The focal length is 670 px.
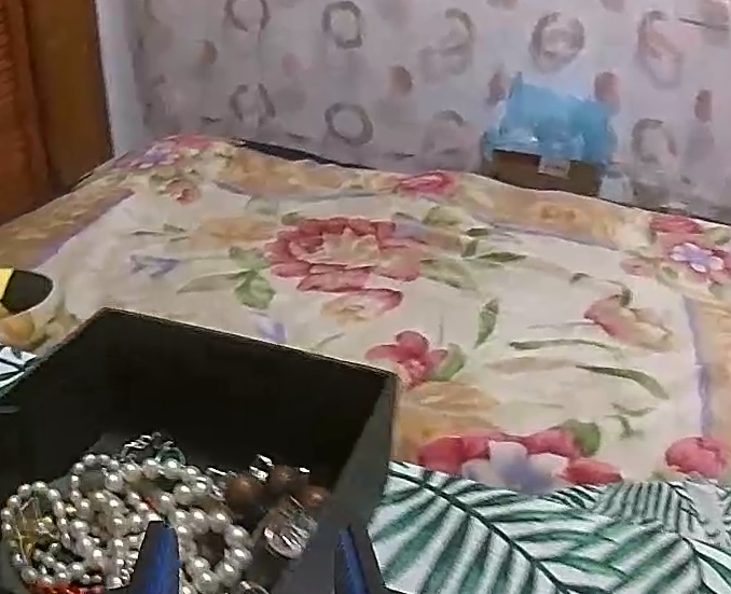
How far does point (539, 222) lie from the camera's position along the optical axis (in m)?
1.200

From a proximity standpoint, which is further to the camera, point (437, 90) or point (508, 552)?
point (437, 90)

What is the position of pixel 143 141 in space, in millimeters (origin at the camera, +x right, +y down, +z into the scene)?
(-790, -585, 2301)

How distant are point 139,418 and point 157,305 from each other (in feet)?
2.188

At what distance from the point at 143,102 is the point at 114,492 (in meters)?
2.259

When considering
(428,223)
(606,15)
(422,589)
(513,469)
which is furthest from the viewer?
(606,15)

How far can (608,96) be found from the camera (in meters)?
1.799

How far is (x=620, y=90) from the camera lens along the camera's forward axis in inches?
69.91

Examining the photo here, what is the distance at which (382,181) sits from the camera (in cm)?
134.8

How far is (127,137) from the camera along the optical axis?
2.293 meters

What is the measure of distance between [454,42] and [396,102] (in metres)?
0.267

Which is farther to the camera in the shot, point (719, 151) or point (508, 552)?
point (719, 151)

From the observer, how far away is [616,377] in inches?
31.53

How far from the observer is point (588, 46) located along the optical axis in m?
1.760

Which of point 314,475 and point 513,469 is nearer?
point 314,475

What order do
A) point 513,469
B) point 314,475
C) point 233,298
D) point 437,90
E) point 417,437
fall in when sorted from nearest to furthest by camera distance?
point 314,475, point 513,469, point 417,437, point 233,298, point 437,90

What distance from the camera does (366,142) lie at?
2.085 metres

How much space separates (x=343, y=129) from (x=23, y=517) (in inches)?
77.66

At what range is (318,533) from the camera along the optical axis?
0.168m

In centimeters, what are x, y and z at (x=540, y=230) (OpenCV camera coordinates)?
(31.9, -12.5, 117.8)

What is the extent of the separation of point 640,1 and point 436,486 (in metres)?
1.837

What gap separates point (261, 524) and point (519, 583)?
93 mm

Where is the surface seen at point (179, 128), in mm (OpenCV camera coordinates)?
(-636, -606, 2236)
